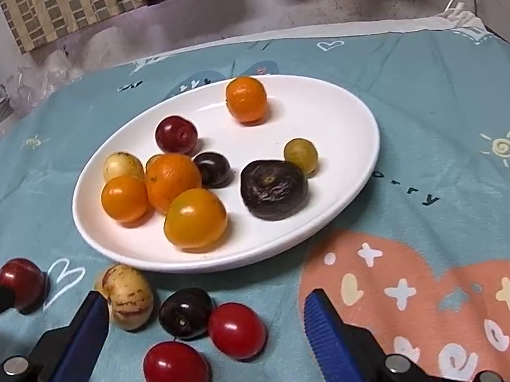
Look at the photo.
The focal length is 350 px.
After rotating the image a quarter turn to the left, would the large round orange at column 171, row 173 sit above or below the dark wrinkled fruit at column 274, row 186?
below

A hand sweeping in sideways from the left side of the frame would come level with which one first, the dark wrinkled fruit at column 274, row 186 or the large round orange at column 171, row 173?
the large round orange

